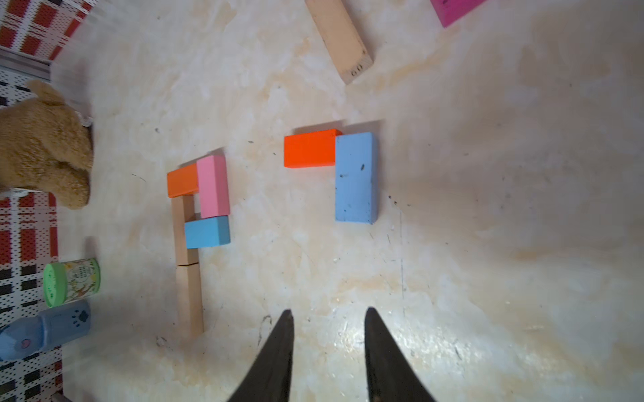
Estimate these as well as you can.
How much depth separates the pale blue block at column 356, row 178 from the surface at column 171, row 125?
~13.7 cm
What's the z-distance of the surface at column 395, row 165 from the camera?
~16.3 cm
Checking: how far is the surface at column 161, row 103 from my camera right now?
~31.0 cm
The surface at column 480, row 229 closer than 20 cm to the lens?
yep
From the camera, how far is the surface at column 477, row 169?
~14.0 cm
Please report the distance between the lens and the surface at column 563, row 244.
~12.1 cm
Camera-to-surface at column 174, row 387 range?
~29.3 cm
